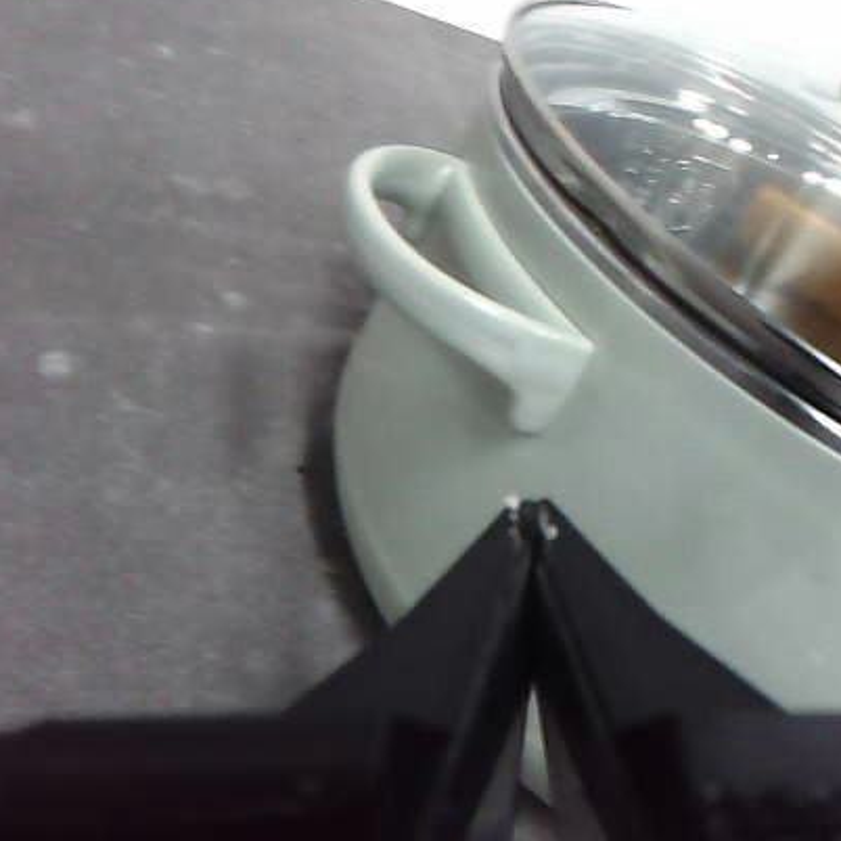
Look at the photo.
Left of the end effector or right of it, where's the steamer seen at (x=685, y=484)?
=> Right.
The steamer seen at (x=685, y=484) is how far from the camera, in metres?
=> About 0.180 metres.
